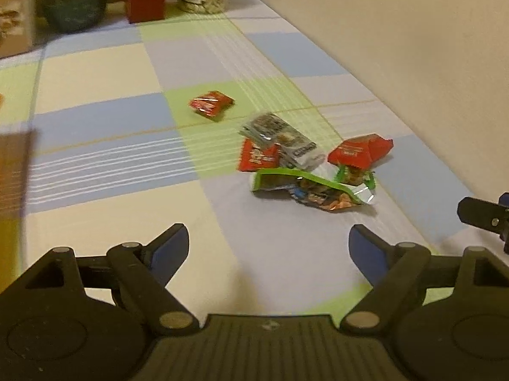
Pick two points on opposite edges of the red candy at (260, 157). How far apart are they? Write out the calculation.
Actual size ≈ 3.7 cm
Edge pixels: (240, 154), (278, 161)
Size in pixels = √((278 − 240)² + (161 − 154)²) = 39 px
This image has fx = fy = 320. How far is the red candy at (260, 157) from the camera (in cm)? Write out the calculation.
Depth = focal length × actual size ÷ size in pixels = 320 × 3.7 ÷ 39 = 30.4 cm
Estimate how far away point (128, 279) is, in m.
0.075
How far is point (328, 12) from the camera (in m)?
0.514
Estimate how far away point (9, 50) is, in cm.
37.2
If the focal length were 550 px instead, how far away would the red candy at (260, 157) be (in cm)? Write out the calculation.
Depth = focal length × actual size ÷ size in pixels = 550 × 3.7 ÷ 39 = 52.2 cm
